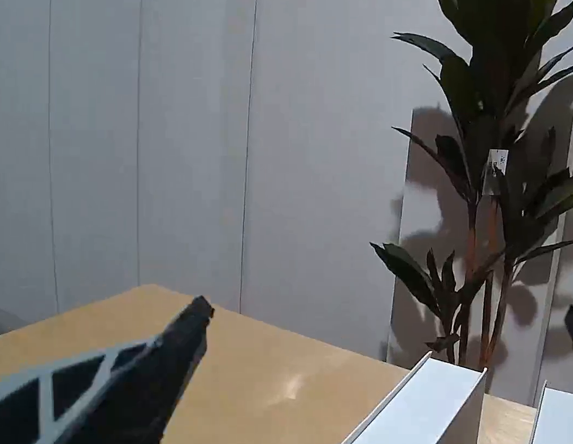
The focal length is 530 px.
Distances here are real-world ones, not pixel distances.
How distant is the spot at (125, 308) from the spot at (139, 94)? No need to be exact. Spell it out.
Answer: One hundred forty-eight centimetres.
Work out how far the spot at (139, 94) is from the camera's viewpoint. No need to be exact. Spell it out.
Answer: Two hundred twenty-seven centimetres.
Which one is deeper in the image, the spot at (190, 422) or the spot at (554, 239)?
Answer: The spot at (554, 239).
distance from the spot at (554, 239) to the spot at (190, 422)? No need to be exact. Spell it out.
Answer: One hundred twenty-one centimetres.
